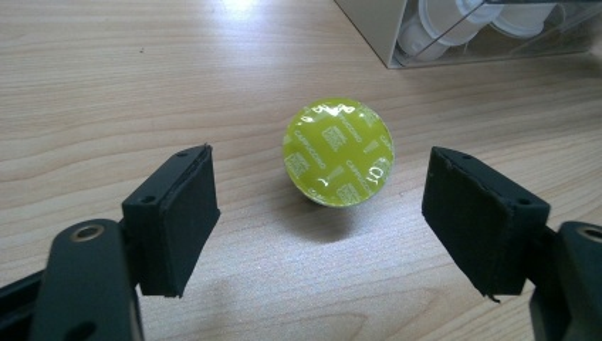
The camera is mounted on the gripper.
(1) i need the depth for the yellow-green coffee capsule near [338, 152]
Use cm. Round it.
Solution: Roughly 14 cm.
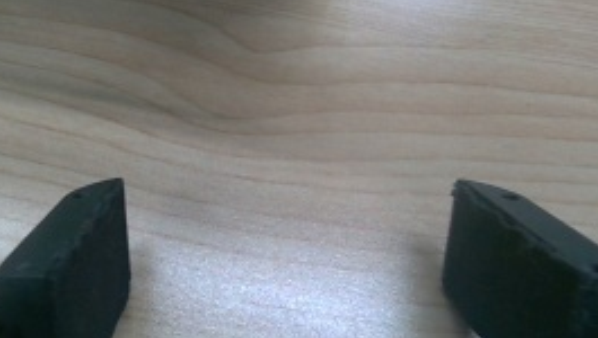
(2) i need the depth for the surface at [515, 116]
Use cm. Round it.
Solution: Roughly 13 cm.
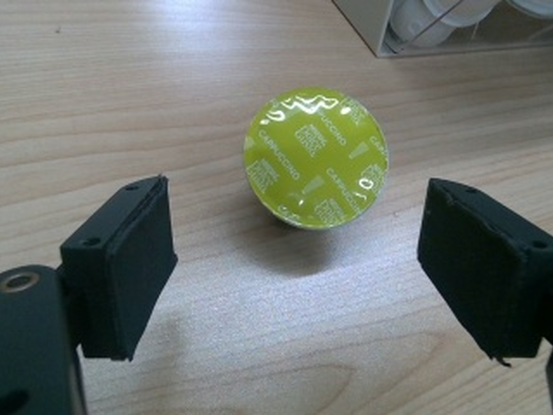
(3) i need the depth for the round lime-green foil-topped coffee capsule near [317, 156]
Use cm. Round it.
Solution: Roughly 13 cm.
